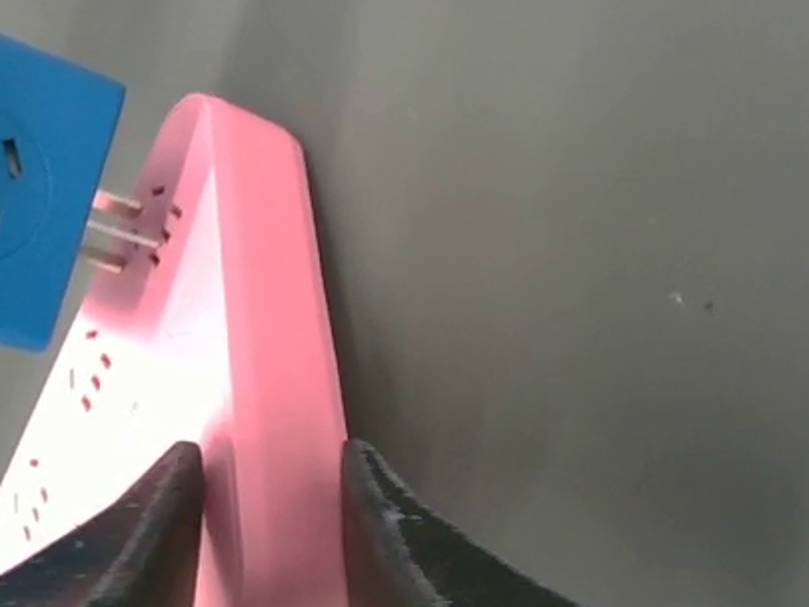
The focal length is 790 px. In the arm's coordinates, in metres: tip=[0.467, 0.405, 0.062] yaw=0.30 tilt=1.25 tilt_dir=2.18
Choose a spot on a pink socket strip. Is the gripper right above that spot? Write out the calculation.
Pink socket strip: at (200, 344)
Going straight down, the gripper lands at: (272, 458)
Error right in the picture ≈ -0.017 m
Error up in the picture ≈ 0.025 m
Picture right, in the arm's axes = (cos(yaw), sin(yaw)) = (cos(0.30), sin(0.30)) = (0.955, 0.296)
Picture up, in the arm's axes = (-sin(yaw), cos(yaw)) = (-0.296, 0.955)
Move = error right × picture right + error up × picture up = -0.017 × (0.955, 0.296) + 0.025 × (-0.296, 0.955) = (-0.024, 0.019) m
Target = tip + move = (0.467, 0.405) + (-0.024, 0.019) = (0.443, 0.424) m
Distance to move = √((-0.024)² + 0.019²) = 0.031 m
Lined up (within 0.02 m)? 0.031 ≥ 0.02, so no
